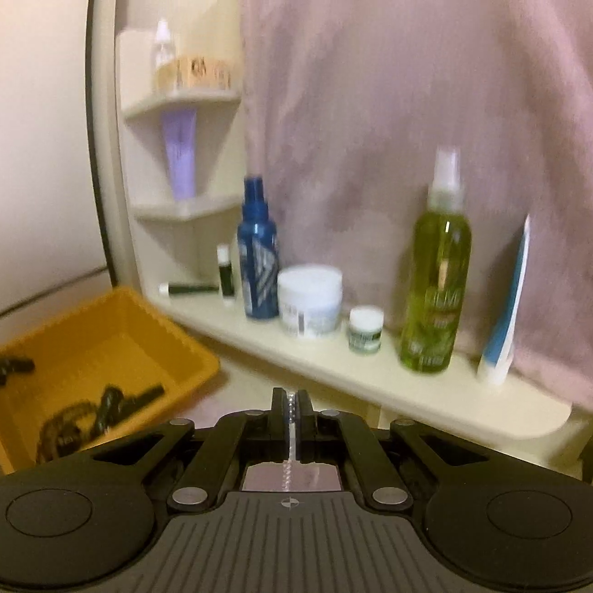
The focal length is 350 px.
**Question:** If someone dragged the pinkish cloth near [499, 73] to the blue spray bottle near [256, 231], would that drag bring the object closer to the camera or farther from it?
A: farther B: closer
**Answer:** A

**Question:** Relative to the orange tray near [113, 340], tell me if the blue spray bottle near [256, 231] is right or left in the image.
A: right B: left
**Answer:** A

**Question:** Is a gripper opening of 1.9cm wide enough to fit around the blue spray bottle near [256, 231]?
A: No B: Yes
**Answer:** A

**Question:** Is the blue spray bottle near [256, 231] to the right of the tall green bottle near [443, 239] or to the left of it, in the image?
A: left B: right
**Answer:** A

**Question:** With respect to the orange tray near [113, 340], is the pinkish cloth near [499, 73] on the right or the left as seen in the photo?
A: right B: left
**Answer:** A

**Question:** The orange tray near [113, 340] is where the tall green bottle near [443, 239] needs to go. Does it have to move closer to the camera or farther from the camera?
A: closer B: farther
**Answer:** B

**Question:** Relative to the photo, should the pinkish cloth near [499, 73] be pushed down or up so it arrives at the orange tray near [113, 340]?
A: up B: down
**Answer:** B

